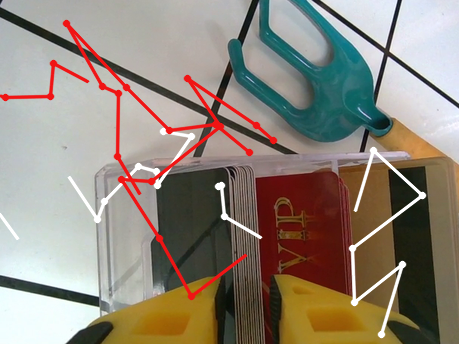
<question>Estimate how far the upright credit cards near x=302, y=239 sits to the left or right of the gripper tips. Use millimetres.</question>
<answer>right: 18 mm</answer>
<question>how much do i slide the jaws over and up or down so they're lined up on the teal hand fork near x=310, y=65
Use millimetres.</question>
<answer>right: 37 mm, then up: 56 mm</answer>
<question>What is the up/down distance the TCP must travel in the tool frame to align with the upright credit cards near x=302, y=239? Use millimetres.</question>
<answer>up: 13 mm</answer>
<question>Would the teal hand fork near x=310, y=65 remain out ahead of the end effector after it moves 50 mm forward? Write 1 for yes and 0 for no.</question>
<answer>1</answer>
